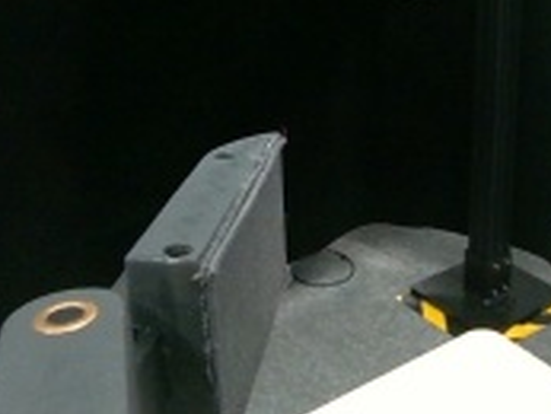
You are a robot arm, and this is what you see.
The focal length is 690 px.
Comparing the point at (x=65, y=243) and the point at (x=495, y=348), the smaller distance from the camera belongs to the point at (x=495, y=348).
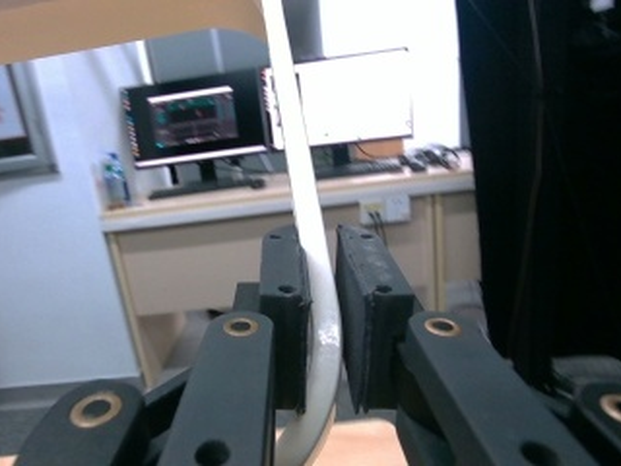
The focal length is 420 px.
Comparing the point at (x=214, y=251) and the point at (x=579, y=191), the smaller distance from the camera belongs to the point at (x=579, y=191).
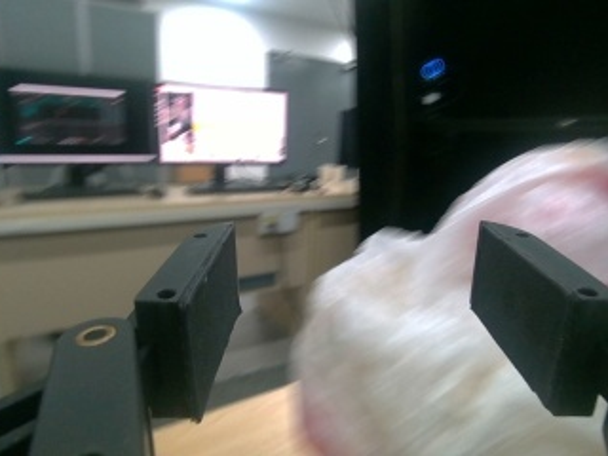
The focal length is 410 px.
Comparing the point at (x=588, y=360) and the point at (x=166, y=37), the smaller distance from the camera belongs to the point at (x=588, y=360).
